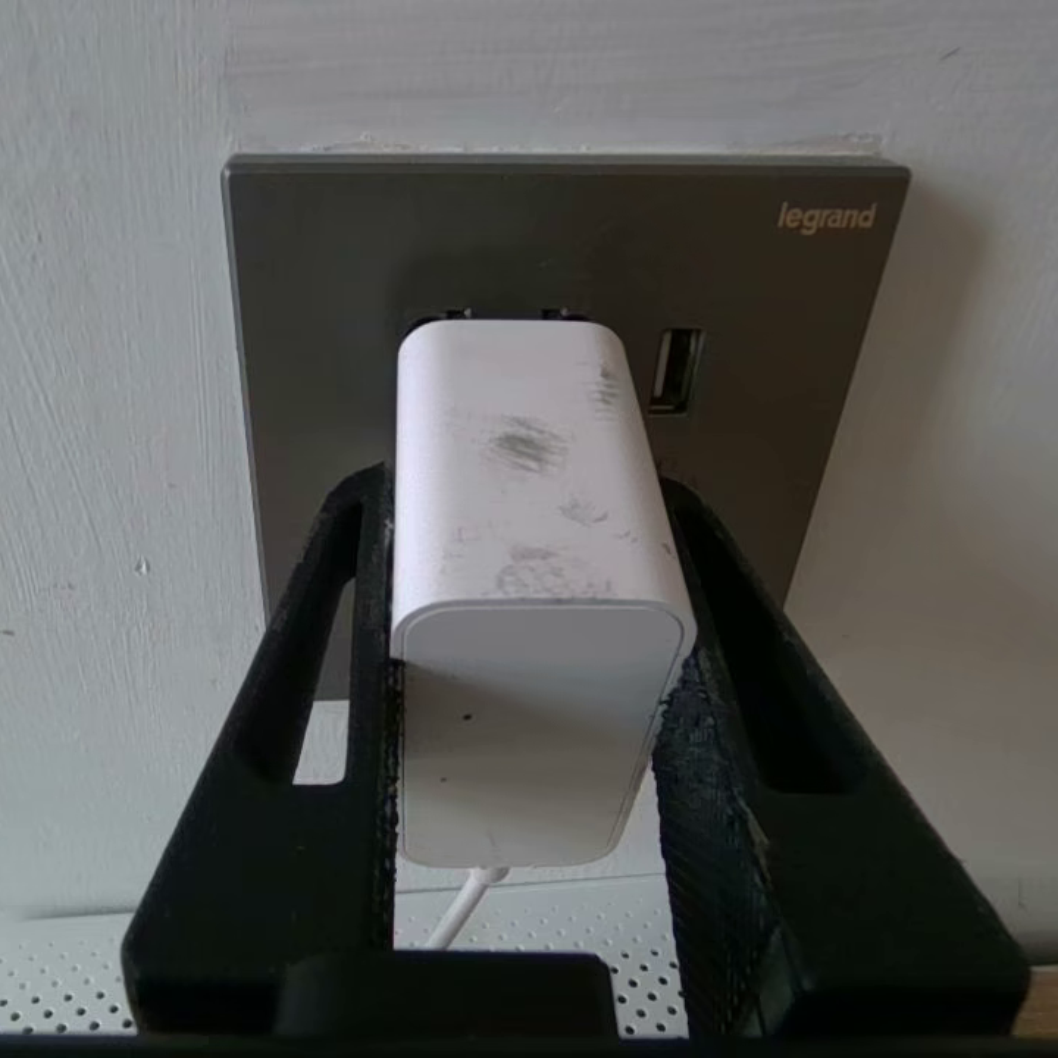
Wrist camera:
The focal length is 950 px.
<question>The adapter at (538, 616) and the white router at (19, 976): which one is nearer to the camera?</question>
<answer>The adapter</answer>
<question>How long is it, the adapter at (538, 616)? Measure in mm.</question>
<answer>72 millimetres</answer>
<question>What's the distance from my viewpoint to the dark-grey wall socket at (344, 293)? Measure in mm.</question>
<answer>125 millimetres</answer>
